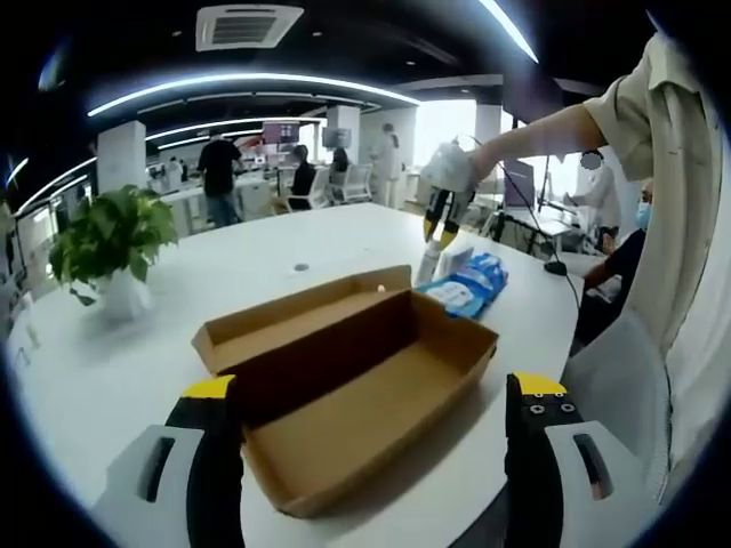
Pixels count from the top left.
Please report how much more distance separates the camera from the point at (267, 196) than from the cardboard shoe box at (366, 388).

About 2.5 m

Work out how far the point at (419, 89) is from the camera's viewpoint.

About 4.1 m

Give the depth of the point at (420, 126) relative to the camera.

About 5.0 m

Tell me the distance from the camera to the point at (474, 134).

About 4.2 m

